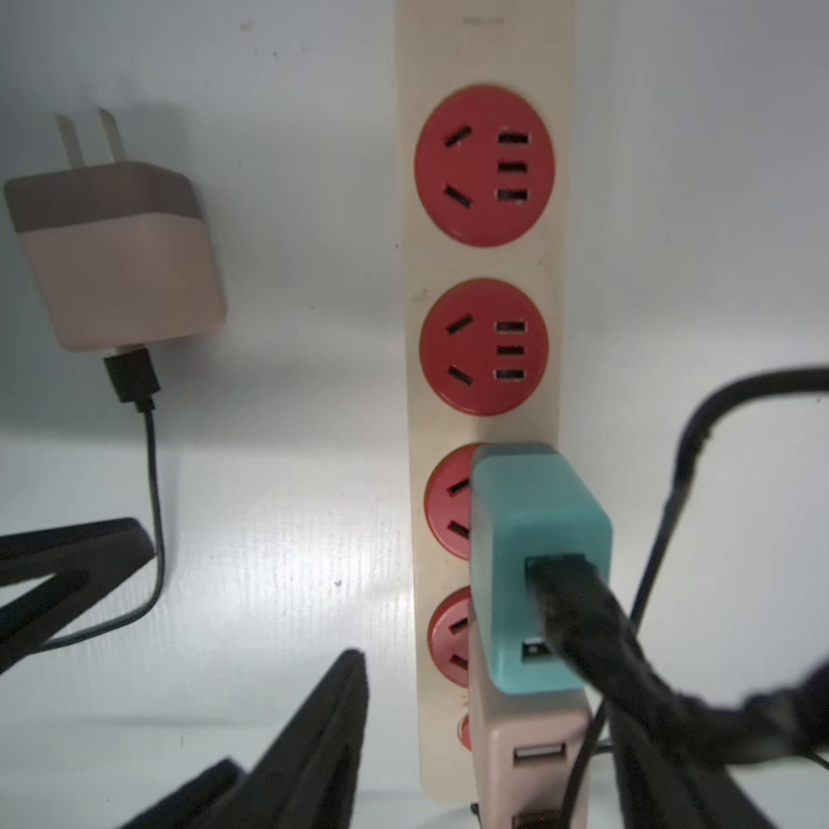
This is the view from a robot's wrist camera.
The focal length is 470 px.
Which side edge of the image, left or right, would the adapter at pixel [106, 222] reach first if pushed sideways along the shortest route out?
Answer:
Left.
Suppose the robot wants the adapter to leave its view as fast as possible. Should it rotate the camera left or right?
Answer:
Right.
If this image were a map with north pointing down, which of the power strip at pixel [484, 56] or the adapter would lie further north?
Answer:
The adapter.
Sorting the adapter and the power strip by pixel row counted from the top, largest first, which ends up first in the list: the adapter or the power strip?
Answer:
The adapter.
